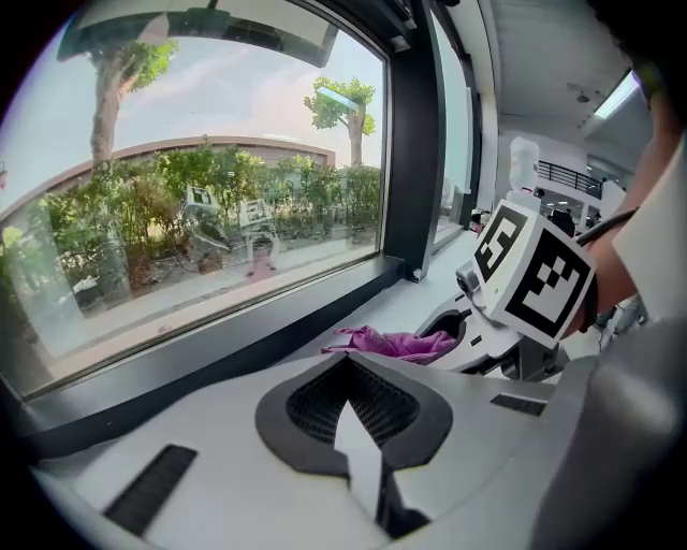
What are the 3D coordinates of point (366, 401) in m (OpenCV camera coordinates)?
(0.012, 0.073, 0.078)

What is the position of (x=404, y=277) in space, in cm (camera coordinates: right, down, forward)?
(15.8, 1.1, 42.0)

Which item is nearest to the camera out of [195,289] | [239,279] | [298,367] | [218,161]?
[298,367]

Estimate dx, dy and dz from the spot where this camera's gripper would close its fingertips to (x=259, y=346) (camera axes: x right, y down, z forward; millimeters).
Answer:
(-109, 32, 57)

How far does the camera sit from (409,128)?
28.6cm

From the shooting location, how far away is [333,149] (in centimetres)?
26.0

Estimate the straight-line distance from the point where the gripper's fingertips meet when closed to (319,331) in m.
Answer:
0.140

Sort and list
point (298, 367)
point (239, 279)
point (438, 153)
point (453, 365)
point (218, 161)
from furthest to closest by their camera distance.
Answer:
point (438, 153)
point (239, 279)
point (218, 161)
point (453, 365)
point (298, 367)

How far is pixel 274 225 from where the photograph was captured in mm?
237

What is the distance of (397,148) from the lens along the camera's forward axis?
1.063 ft

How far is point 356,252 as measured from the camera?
0.399 meters

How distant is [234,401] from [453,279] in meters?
0.533

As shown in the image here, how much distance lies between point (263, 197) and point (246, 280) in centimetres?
13.0

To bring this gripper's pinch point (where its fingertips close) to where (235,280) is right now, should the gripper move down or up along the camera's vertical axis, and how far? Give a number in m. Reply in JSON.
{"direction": "up", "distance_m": 0.042}

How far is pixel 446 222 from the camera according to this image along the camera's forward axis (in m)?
1.043

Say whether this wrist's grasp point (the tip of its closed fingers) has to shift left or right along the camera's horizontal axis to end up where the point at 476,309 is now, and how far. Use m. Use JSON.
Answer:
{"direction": "right", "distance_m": 0.107}

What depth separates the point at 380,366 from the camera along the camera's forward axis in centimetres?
8.0

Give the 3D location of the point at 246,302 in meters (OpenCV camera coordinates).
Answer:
(-0.150, 0.044, 0.221)

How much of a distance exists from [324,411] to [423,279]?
1.389ft

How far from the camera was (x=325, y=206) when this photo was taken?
294 millimetres

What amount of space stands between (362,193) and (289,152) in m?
0.187

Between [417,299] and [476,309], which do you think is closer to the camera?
[476,309]

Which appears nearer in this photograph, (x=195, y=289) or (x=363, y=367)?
(x=363, y=367)

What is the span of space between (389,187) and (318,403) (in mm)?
435

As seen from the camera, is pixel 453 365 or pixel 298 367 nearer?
pixel 298 367

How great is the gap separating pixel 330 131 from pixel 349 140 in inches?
1.98

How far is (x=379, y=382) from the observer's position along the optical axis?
0.069 meters
